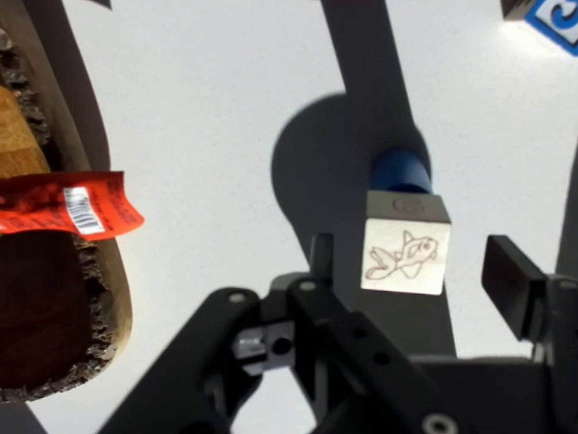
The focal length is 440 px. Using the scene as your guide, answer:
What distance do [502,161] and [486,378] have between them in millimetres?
168

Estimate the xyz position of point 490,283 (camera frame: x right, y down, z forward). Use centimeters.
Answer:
(7.4, 2.4, 15.6)

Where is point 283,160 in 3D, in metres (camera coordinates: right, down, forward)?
(-0.003, -0.031, 0.246)

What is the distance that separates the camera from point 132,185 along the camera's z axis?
0.881 ft

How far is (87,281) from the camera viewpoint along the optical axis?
226 millimetres

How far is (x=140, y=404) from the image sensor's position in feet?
0.274

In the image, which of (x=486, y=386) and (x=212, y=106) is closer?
(x=486, y=386)

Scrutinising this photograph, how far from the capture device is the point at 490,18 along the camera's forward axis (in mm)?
201

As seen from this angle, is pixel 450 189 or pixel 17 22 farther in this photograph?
pixel 450 189

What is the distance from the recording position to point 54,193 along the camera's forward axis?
0.657ft

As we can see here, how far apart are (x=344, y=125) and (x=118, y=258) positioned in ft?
0.449

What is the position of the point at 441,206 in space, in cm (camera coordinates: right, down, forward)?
(5.8, -0.4, 16.2)

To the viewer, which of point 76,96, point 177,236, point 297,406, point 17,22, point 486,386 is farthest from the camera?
point 297,406

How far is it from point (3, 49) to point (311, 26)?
5.19 inches

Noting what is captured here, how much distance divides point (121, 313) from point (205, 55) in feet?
0.456

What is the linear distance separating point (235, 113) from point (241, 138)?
1.4 cm

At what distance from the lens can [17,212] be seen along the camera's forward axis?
0.209 m

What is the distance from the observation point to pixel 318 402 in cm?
10.6

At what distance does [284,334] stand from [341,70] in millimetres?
152

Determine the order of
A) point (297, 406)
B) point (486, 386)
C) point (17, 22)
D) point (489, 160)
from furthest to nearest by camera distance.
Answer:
1. point (297, 406)
2. point (489, 160)
3. point (17, 22)
4. point (486, 386)

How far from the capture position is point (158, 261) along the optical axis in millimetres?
287

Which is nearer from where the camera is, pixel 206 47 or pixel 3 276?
pixel 206 47

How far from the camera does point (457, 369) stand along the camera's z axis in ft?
0.297
